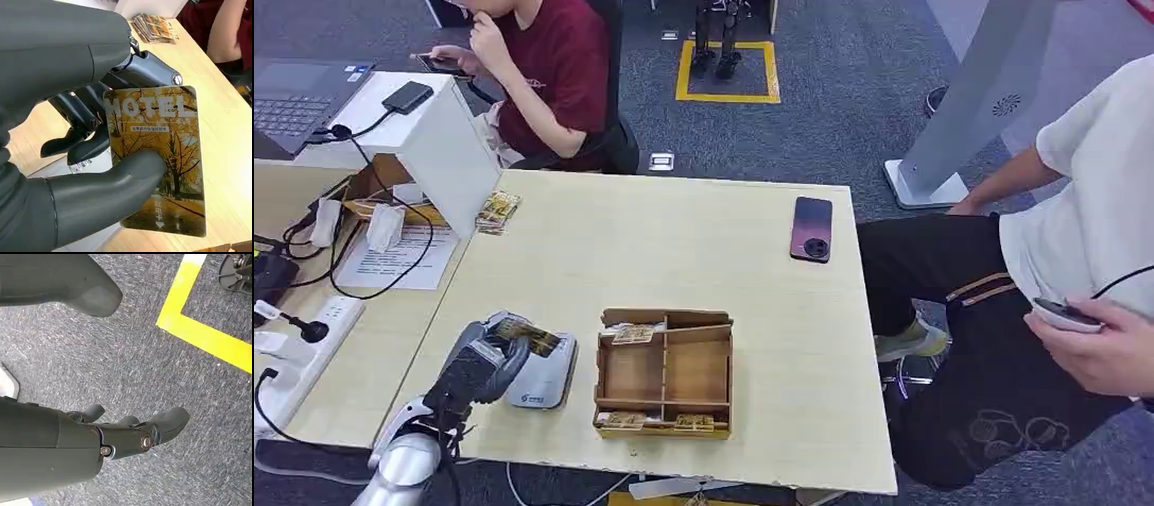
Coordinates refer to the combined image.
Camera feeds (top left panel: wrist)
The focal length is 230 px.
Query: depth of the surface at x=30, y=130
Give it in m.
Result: 0.247 m.
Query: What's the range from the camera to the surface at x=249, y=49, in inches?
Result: 24.1 in.
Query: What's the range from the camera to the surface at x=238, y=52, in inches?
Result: 24.9 in.
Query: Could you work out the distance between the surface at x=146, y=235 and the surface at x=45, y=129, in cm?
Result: 15.4 cm.
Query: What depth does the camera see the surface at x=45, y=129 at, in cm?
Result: 25.5 cm.
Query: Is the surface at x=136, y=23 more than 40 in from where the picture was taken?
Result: No.
